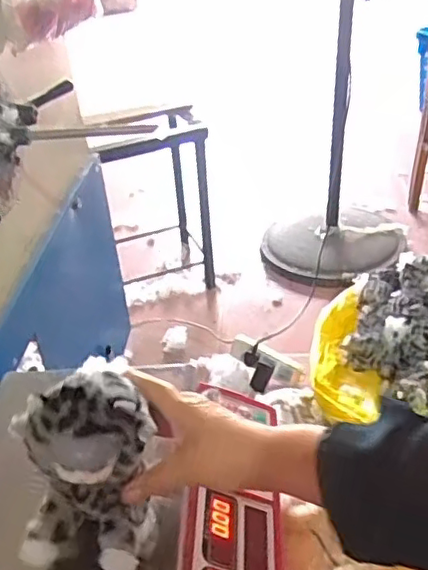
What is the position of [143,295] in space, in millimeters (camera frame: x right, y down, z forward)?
(-200, 29, 1719)

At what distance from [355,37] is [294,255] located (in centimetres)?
129.2

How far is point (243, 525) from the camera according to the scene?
1.865 ft

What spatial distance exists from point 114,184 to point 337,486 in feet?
6.376

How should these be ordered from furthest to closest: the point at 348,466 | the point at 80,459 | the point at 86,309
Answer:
the point at 86,309 → the point at 80,459 → the point at 348,466

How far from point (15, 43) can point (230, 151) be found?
4.979 ft

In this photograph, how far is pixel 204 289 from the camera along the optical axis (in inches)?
67.93

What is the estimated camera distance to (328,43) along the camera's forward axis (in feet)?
5.321

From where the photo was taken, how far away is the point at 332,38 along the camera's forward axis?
1.592m

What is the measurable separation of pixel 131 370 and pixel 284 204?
76.65 inches

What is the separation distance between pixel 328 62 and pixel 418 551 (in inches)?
61.28

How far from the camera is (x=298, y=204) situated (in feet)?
7.820

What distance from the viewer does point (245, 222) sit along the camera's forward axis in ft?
8.176

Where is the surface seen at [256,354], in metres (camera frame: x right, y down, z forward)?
(0.096, 0.157, 1.391)

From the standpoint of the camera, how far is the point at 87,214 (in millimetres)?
1222

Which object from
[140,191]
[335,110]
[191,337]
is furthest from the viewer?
[140,191]

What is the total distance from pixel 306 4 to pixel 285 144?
64.2cm

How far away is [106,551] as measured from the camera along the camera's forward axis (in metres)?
0.473

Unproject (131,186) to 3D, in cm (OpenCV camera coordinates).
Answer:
(-30.4, -36.4, 222.8)

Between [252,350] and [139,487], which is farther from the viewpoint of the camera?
[252,350]

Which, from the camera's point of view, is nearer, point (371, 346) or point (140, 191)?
point (371, 346)

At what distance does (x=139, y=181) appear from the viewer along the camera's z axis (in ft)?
7.339

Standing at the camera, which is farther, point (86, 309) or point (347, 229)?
point (347, 229)
